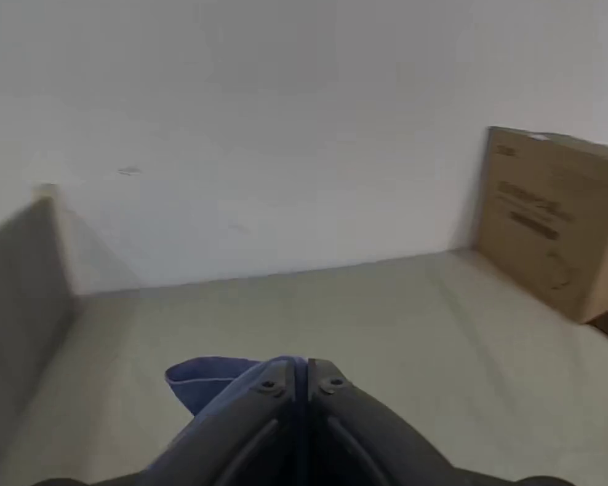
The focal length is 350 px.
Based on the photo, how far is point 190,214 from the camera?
103.2 centimetres

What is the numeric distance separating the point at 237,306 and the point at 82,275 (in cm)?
54.3

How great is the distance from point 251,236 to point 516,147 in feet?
3.145

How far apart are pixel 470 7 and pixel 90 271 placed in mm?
1595

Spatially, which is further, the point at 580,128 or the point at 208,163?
the point at 580,128

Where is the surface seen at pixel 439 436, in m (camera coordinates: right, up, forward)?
(0.259, -0.376, 0.581)

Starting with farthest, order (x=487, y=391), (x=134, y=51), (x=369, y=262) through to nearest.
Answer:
(x=369, y=262), (x=134, y=51), (x=487, y=391)

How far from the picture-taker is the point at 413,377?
73.8 cm

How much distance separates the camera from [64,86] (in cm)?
78.6

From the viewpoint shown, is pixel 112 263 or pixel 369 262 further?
pixel 369 262

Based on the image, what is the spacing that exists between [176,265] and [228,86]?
0.582 m

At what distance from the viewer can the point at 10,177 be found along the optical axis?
83.1 centimetres

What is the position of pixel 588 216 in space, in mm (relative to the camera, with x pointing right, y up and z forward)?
(814, 62, 789)

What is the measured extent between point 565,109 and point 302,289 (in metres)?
1.396

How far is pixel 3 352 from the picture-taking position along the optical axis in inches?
21.57

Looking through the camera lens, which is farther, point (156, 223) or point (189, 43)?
point (156, 223)

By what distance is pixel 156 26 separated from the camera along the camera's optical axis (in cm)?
79.4

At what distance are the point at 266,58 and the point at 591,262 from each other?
43.87 inches

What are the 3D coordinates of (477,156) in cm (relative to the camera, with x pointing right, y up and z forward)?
(66.2, 32.1, 119.8)

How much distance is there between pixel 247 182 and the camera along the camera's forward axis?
1036 mm

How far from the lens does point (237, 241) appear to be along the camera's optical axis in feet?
3.626

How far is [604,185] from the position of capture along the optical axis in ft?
2.354

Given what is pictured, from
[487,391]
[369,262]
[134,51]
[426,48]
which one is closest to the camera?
[487,391]
